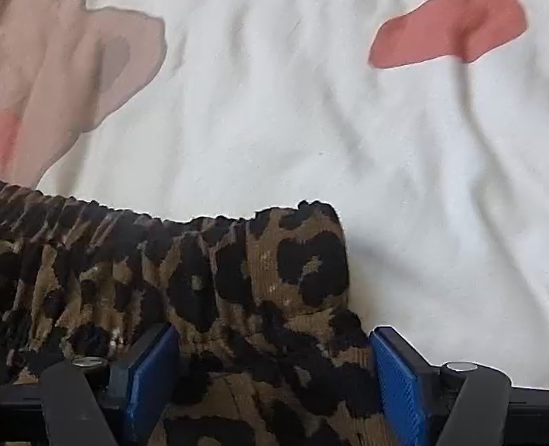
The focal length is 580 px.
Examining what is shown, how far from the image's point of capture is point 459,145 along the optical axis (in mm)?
196

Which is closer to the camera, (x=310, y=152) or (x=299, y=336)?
(x=299, y=336)

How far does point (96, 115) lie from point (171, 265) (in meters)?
0.112

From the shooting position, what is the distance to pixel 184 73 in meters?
0.247

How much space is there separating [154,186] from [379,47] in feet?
0.356

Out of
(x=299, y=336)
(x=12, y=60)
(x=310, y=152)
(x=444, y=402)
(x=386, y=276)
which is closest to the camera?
(x=444, y=402)

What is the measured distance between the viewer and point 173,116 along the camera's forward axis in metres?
0.235

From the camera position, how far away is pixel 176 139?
227 millimetres

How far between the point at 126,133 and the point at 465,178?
13.7 centimetres

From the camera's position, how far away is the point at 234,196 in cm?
20.7

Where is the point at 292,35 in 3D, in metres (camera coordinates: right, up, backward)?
(0.008, 0.083, -0.246)

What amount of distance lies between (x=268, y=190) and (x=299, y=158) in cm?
1.7

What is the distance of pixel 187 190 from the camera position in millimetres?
213

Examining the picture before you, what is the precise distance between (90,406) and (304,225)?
8.6 centimetres

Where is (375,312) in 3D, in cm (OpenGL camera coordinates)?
(3.0, -2.7, -17.2)

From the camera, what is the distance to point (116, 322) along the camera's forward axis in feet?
0.527

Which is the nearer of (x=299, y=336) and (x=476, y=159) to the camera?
(x=299, y=336)

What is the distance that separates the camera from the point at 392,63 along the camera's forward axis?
0.737ft

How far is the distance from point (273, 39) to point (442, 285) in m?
0.136

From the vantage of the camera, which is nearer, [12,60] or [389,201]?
[389,201]

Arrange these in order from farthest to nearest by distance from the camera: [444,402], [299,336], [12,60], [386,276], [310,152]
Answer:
[12,60] > [310,152] > [386,276] > [299,336] > [444,402]

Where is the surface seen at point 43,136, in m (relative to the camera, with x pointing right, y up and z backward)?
(-0.104, 0.038, -0.243)

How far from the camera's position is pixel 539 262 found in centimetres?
16.7
